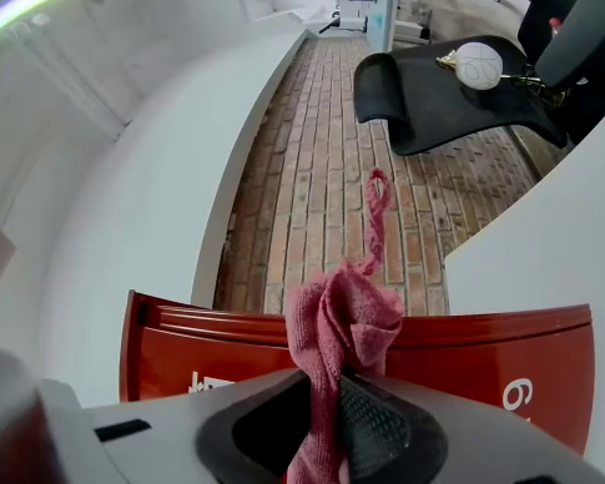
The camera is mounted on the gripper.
depth from camera for the crumpled pink cloth at (336, 316)
Answer in cm. Use a full sentence. The crumpled pink cloth at (336, 316) lies at roughly 9.4cm from the camera.
In this picture, how far from the camera is the spot at pixel (344, 437)? Answer in cm. Use a full sentence. Measured from the camera, the spot at pixel (344, 437) is 6.9cm away.
Which of the spot at pixel (177, 252) and the spot at pixel (316, 437) is at the greater distance from the camera? Use a full sentence. Measured from the camera, the farther of the spot at pixel (177, 252) and the spot at pixel (316, 437) is the spot at pixel (177, 252).
How far is the spot at pixel (359, 175) from me, looking through this camera? Answer in cm. Use a full sentence. From where the picture was taken, the spot at pixel (359, 175) is about 64.8cm away.
Report the depth value at the spot at pixel (246, 265). Answer in cm. Use a full sentence. Seen from the camera, the spot at pixel (246, 265) lies at a depth of 58.0cm.
What's the depth of the spot at pixel (353, 252) in this frame? Answer in cm. Use a full sentence. In this image, the depth of the spot at pixel (353, 252) is roughly 52.6cm.
The crumpled pink cloth at (336, 316) to the spot at pixel (344, 437), how far? Answer in cm. Use a full sentence. As the crow flies, the crumpled pink cloth at (336, 316) to the spot at pixel (344, 437) is 7.2cm.
